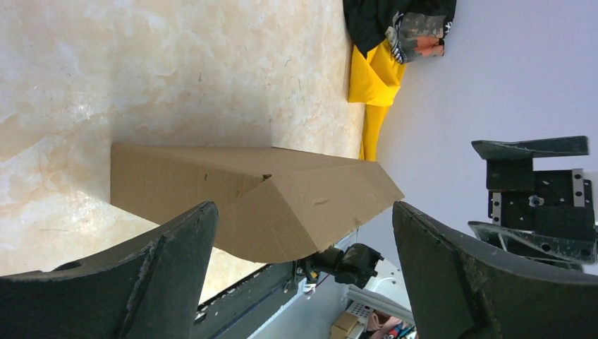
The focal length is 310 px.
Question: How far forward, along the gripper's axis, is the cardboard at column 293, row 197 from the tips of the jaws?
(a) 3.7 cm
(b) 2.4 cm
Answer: (a) 3.7 cm

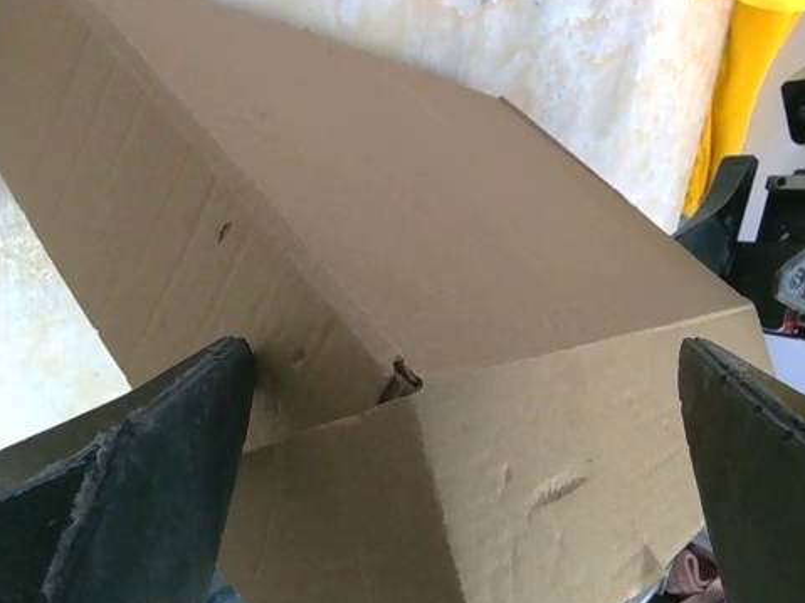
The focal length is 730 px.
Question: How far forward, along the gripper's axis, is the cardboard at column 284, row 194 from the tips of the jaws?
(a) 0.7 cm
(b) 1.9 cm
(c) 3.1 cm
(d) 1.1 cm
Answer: (c) 3.1 cm

